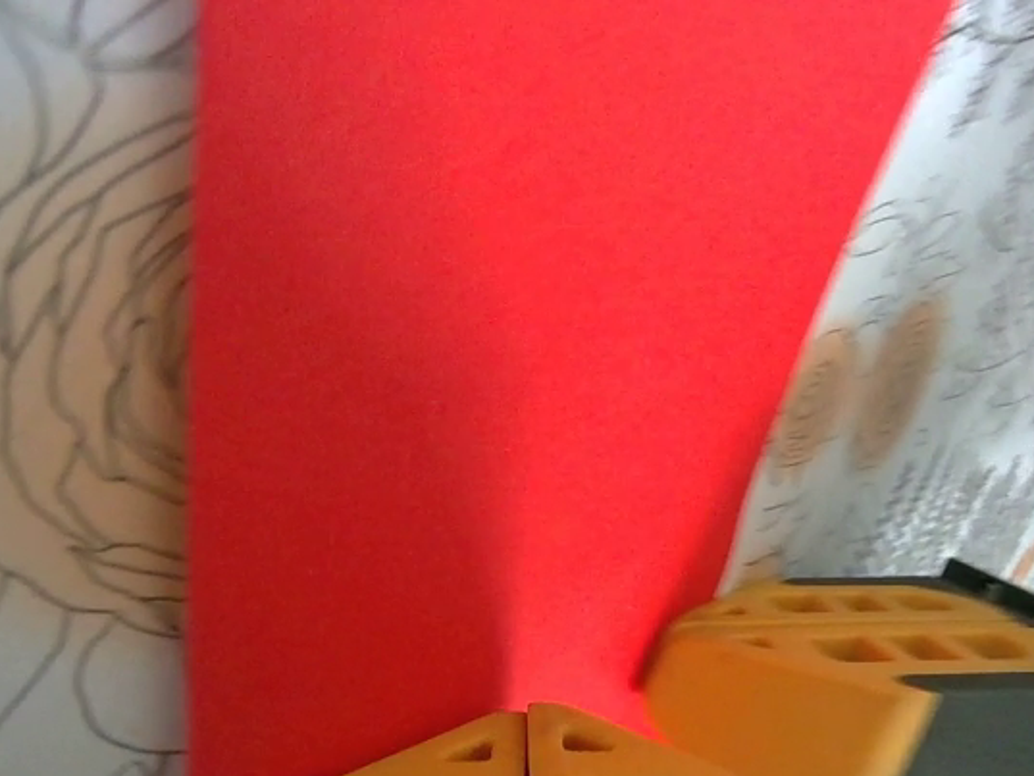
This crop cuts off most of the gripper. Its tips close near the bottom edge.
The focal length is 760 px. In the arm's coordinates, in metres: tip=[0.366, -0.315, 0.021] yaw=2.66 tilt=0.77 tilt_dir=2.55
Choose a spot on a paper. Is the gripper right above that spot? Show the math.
Paper: at (520, 328)
Spot straight below the gripper: (495, 718)
Offset right in the picture ≈ 0.006 m
Offset up in the picture ≈ 0.051 m
Picture right, in the arm's axes = (cos(yaw), sin(yaw)) = (cos(2.66), sin(2.66)) = (-0.886, 0.463)
Picture up, in the arm's axes = (-sin(yaw), cos(yaw)) = (-0.463, -0.886)
Move = offset right · picture right + offset up · picture up = 0.006 · (-0.886, 0.463) + 0.051 · (-0.463, -0.886) = (-0.029, -0.042) m
Goal = tip + move = (0.366, -0.315) + (-0.029, -0.042) = (0.337, -0.357) m
Length of the move = √((-0.029)² + (-0.042)²) = 0.051 m
Lined up (within 0.02 m)? 0.051 ≥ 0.02, so no
